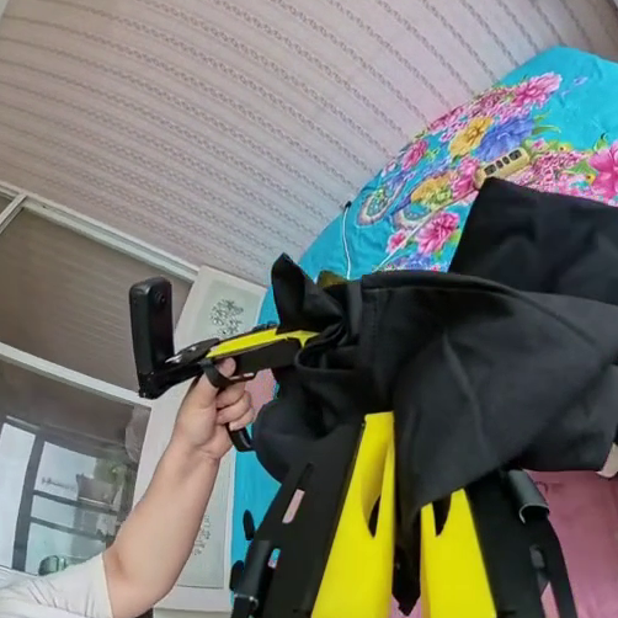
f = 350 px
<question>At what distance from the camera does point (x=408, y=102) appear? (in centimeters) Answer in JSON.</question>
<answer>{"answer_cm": 116.8}</answer>
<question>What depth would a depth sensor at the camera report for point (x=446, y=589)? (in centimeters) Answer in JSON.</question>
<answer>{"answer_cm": 4.7}</answer>
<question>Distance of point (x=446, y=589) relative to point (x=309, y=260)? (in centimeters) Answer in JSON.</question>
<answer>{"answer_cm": 159.9}</answer>
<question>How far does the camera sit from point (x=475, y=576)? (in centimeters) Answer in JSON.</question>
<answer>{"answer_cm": 4.8}</answer>
